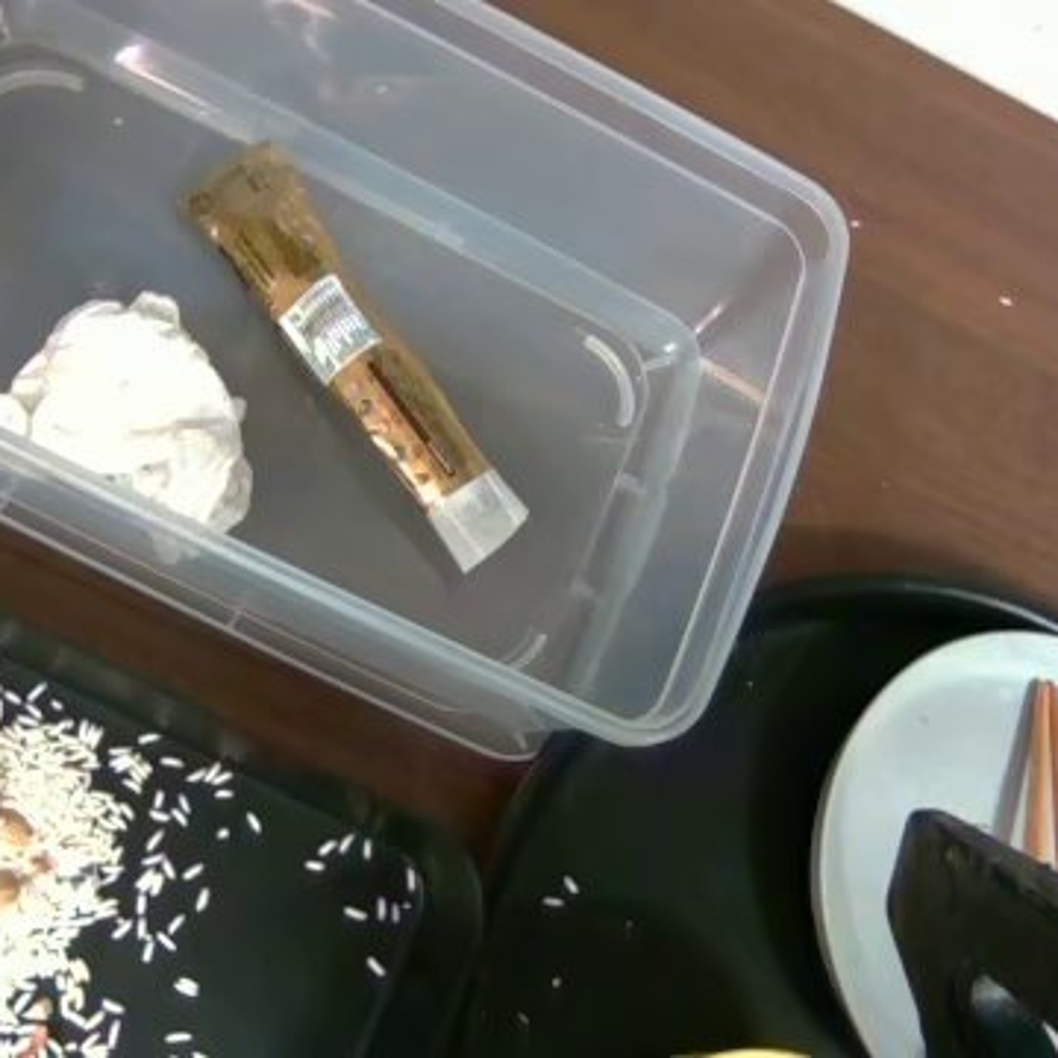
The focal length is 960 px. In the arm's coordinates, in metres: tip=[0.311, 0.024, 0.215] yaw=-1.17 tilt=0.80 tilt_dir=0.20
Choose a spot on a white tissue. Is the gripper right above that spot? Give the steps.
White tissue: pixel (119, 398)
Spot straight below the gripper: (290, 852)
Offset right in the image ≈ -0.062 m
Offset up in the image ≈ 0.128 m
Image right, in the arm's axes = (cos(yaw), sin(yaw)) = (cos(-1.17), sin(-1.17)) = (0.390, -0.921)
Image up, in the arm's axes = (-sin(yaw), cos(yaw)) = (0.921, 0.390)
Move = offset right × image right + offset up × image up = -0.062 × (0.390, -0.921) + 0.128 × (0.921, 0.390) = (0.094, 0.107) m
Goal = tip + move = (0.311, 0.024) + (0.094, 0.107) = (0.405, 0.131) m
Distance to move = √(0.094² + 0.107²) = 0.142 m
Lined up (within 0.02 m)? 0.142 ≥ 0.02, so no
